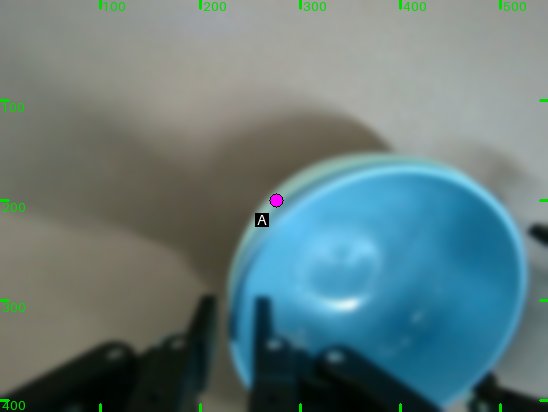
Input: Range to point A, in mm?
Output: Close to 140 millimetres.
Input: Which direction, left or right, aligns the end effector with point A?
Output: Going by the photo, right.
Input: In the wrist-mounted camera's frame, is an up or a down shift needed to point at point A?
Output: Nudge it up.
